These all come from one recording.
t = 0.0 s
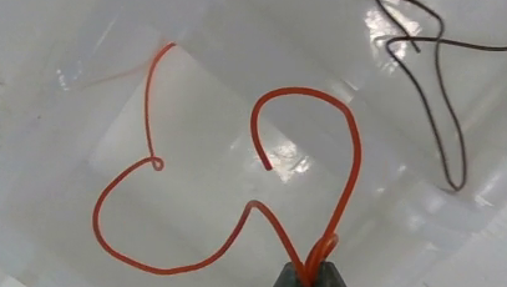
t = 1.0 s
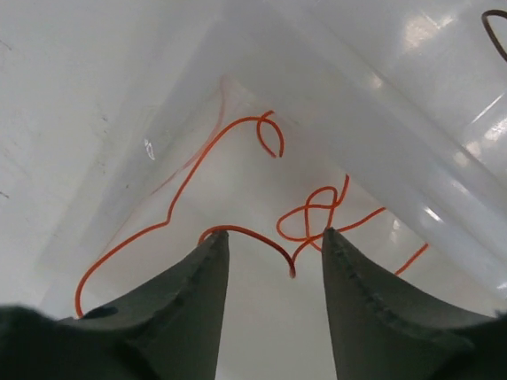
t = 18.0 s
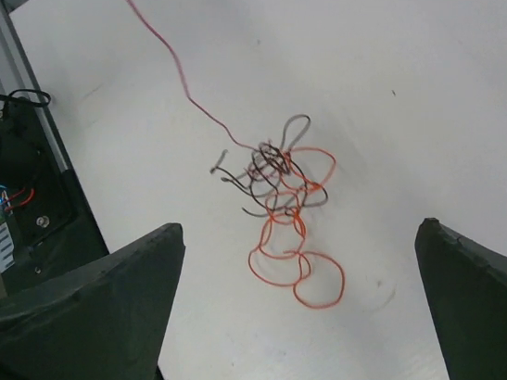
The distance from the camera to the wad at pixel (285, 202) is 0.415 metres.
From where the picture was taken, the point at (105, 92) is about 0.530 metres away.
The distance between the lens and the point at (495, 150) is 0.356 metres.
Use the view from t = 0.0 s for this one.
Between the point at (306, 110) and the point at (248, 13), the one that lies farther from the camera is the point at (248, 13).
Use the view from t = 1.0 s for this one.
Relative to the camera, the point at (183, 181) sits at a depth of 0.220 metres.
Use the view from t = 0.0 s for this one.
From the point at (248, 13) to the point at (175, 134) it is 0.071 metres.
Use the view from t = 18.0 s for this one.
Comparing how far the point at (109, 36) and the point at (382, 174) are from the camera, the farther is the point at (109, 36).
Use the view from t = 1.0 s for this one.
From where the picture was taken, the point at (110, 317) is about 0.070 metres away.
